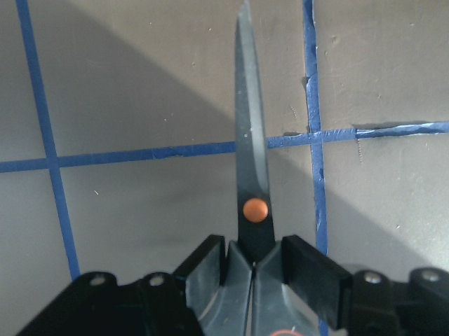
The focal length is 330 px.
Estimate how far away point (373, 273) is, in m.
0.104
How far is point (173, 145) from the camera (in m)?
0.294
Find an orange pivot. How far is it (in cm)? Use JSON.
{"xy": [255, 208], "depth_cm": 14.1}
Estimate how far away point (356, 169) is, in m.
0.297
